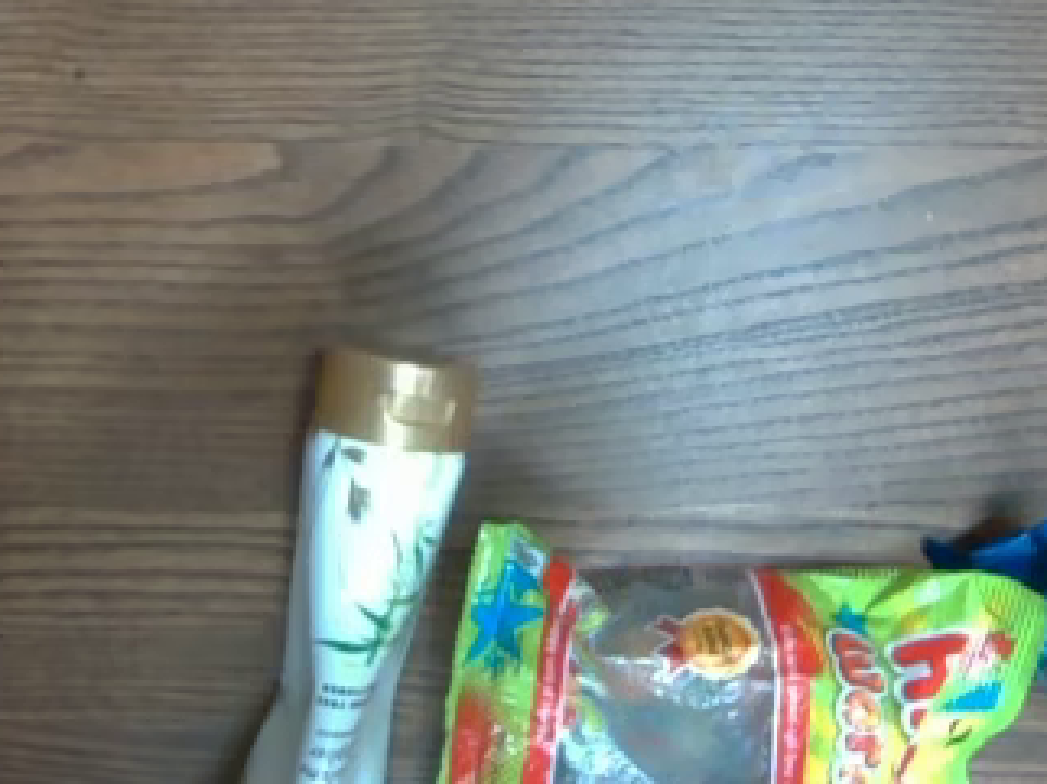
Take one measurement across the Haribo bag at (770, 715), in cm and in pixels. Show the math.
Physical span ~ 16.1 cm
Edge pixels: (452, 683), (986, 738)
Apparent span = sqrt((986 - 452)**2 + (738 - 683)**2) = 537 px
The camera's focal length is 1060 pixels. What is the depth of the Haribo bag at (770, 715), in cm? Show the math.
Depth = focal length * physical span / apparent span = 1060 * 16.1 / 537 = 31.8 cm
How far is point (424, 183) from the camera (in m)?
0.356
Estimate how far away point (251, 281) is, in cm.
35.3
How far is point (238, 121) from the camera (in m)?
0.357
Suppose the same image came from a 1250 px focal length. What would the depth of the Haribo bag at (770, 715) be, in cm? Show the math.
Depth = focal length * physical span / apparent span = 1250 * 16.1 / 537 = 37.5 cm
